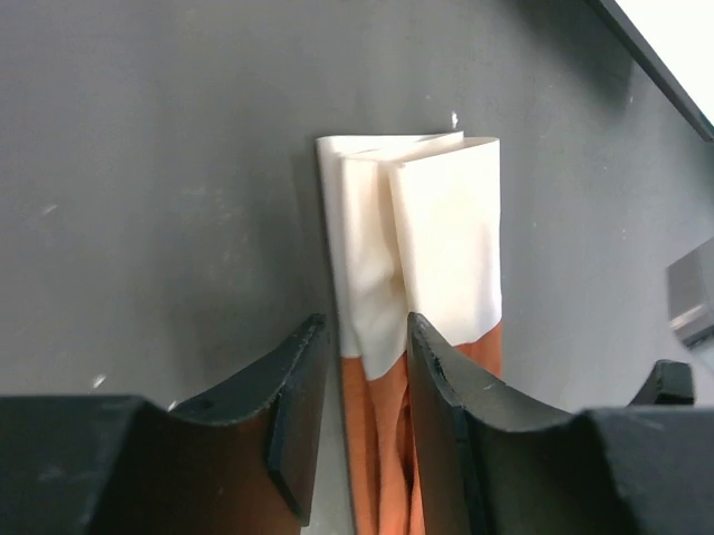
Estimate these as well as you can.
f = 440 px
> The orange cloth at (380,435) sideways from the fingers: how far? Reply in plain English.
Should be 0.6cm to the right.
